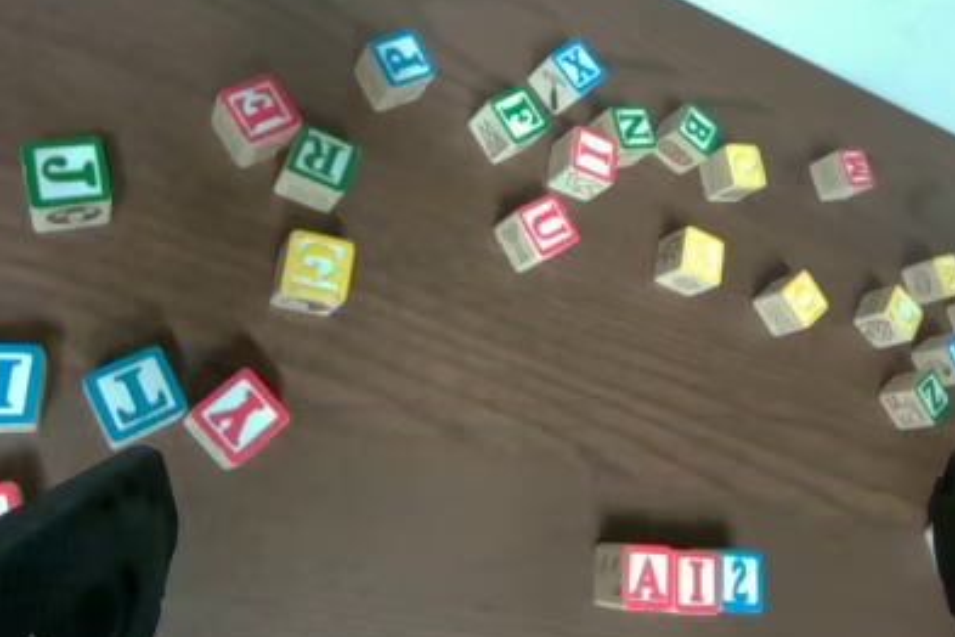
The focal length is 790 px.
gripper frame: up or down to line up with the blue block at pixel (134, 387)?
down
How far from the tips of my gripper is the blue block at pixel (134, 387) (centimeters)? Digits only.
27.7
